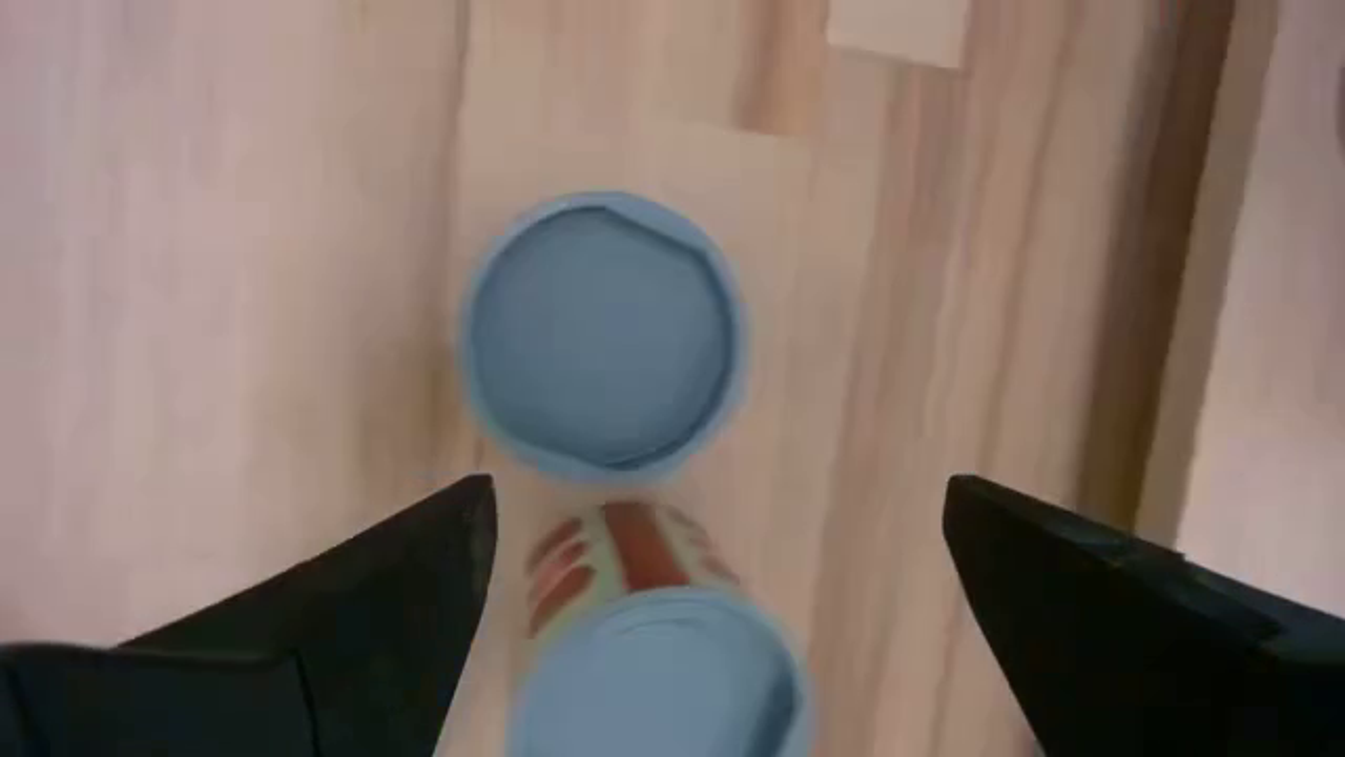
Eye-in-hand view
Input: The tuna can near 604,331: how wide?
Output: 0.063 meters
Input: Estimate the camera's range to the red-and-white can near 633,633.
Output: 0.137 meters
Input: Estimate depth: the tuna can near 604,331.
Output: 0.158 meters
